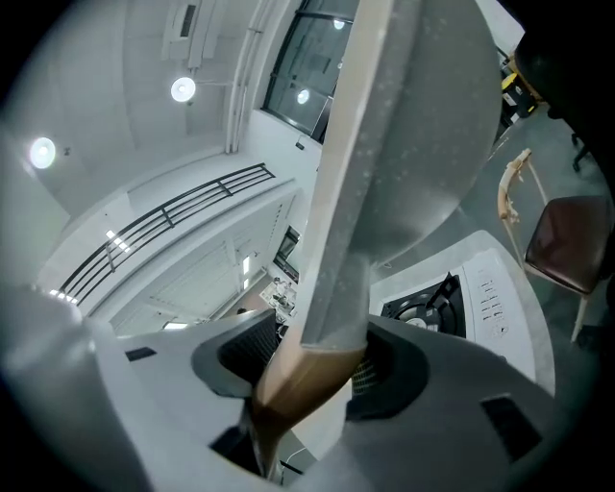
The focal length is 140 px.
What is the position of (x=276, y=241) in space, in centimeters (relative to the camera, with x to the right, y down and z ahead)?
(-121.5, -1.4, 545.0)

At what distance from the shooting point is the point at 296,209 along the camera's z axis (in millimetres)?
3849

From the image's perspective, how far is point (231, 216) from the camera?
7.639ft

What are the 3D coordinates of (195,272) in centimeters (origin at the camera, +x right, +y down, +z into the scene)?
(-250.5, 67.8, 273.2)

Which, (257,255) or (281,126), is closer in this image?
(281,126)

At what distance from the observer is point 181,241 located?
178.9 centimetres

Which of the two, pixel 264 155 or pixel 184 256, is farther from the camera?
pixel 264 155

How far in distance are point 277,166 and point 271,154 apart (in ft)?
1.154

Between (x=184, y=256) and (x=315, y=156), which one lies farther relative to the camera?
(x=315, y=156)

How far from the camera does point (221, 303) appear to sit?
5.426 m

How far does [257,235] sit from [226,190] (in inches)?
65.94

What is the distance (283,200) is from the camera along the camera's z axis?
321.5 cm

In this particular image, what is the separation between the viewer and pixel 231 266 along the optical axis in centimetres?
391.6

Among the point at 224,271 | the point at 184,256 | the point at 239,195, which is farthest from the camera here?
the point at 224,271

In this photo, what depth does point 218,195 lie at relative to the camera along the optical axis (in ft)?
8.748

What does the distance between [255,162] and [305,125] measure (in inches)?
68.62

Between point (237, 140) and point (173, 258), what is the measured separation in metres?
3.632

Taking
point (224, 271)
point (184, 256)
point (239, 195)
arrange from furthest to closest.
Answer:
point (224, 271) > point (239, 195) > point (184, 256)

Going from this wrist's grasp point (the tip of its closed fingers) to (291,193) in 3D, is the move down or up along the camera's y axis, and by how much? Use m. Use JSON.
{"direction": "up", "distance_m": 1.173}

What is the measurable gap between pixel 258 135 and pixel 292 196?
1.899 metres

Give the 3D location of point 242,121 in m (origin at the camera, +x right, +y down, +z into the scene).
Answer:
(-1.737, -3.195, 3.007)

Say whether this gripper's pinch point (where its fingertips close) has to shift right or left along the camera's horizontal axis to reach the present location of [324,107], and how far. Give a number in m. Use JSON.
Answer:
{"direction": "right", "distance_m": 0.316}

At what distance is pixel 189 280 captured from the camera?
8.846ft

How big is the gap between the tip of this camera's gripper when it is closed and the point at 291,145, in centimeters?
352.5

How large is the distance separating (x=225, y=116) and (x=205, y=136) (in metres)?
0.830

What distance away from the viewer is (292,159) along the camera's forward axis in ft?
9.990

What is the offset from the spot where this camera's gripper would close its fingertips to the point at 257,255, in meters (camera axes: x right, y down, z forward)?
(-1.498, 0.333, 4.028)
